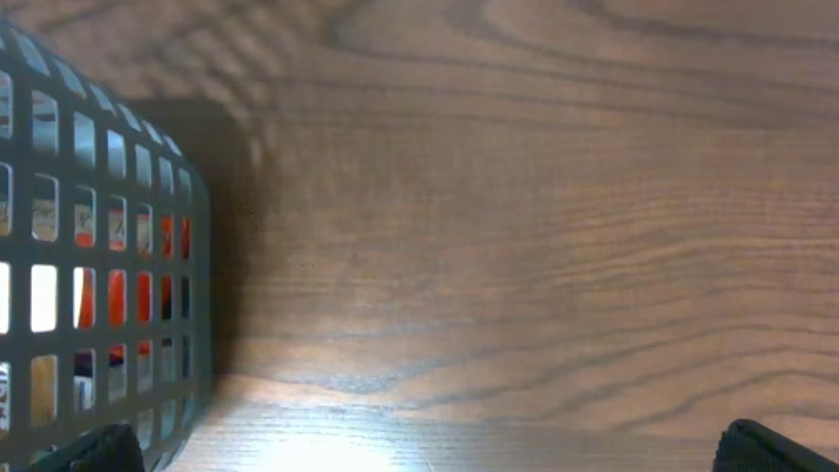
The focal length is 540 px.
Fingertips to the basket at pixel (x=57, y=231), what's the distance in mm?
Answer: 201
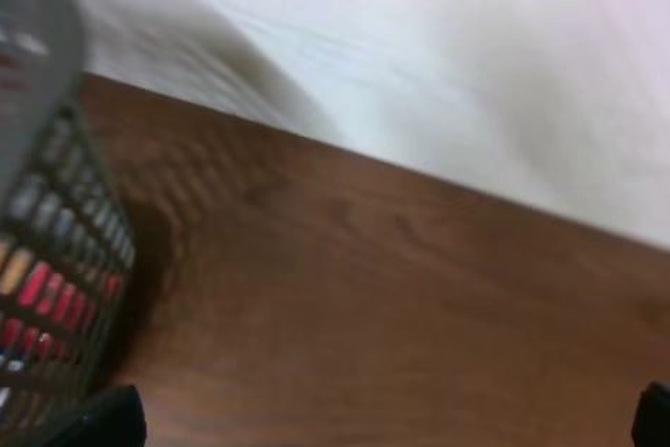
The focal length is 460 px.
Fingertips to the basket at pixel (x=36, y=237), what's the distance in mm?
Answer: 259
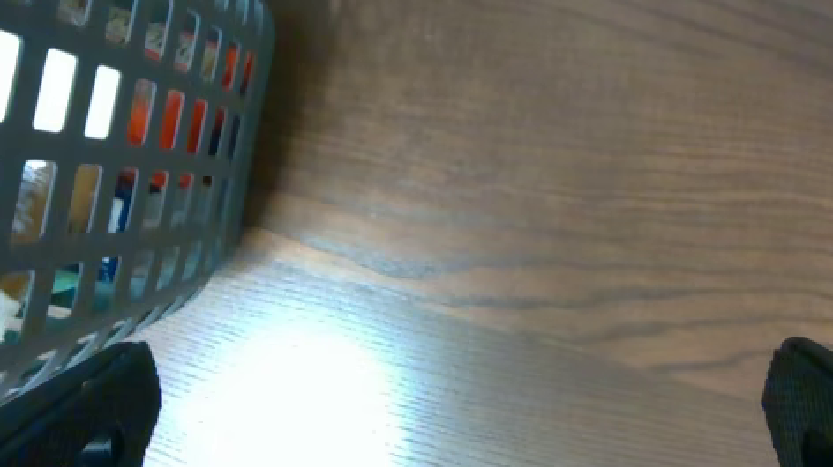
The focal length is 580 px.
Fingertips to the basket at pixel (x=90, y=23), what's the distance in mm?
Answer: 179
